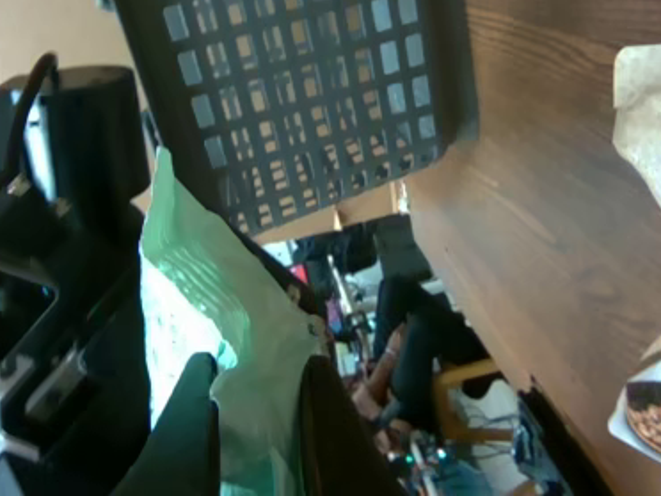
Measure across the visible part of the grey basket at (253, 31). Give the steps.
Physical span ≈ 27.1 cm
Opposite edges: (131, 47), (461, 4)
Span in the image = √((461 - 131)² + (47 - 4)²) = 333 px
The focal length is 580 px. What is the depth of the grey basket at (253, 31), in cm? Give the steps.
Distance = focal length · physical span / span in the image = 580 · 27.1 / 333 = 47.2 cm
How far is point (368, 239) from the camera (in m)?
3.432
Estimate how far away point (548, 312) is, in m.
0.485
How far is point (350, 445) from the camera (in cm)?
6.9
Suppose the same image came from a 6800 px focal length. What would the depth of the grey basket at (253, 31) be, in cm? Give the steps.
Distance = focal length · physical span / span in the image = 6800 · 27.1 / 333 = 553.4 cm
